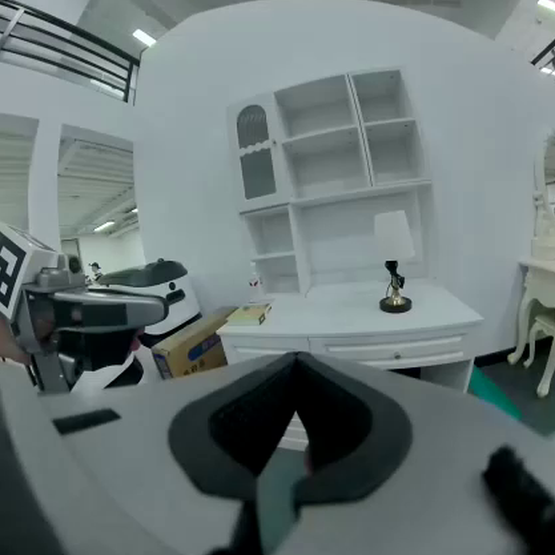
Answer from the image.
> Tell me the actual length of the shade.
[a] 13 inches
[b] 7 inches
[b]
> Looking at the picture, what's the actual width of the shade?
[a] 7 inches
[b] 5 inches
[c] 3 inches
[b]
> What's the distance from my viewpoint to the shade?
[a] 107 inches
[b] 212 inches
[c] 27 inches
[d] 54 inches
[c]
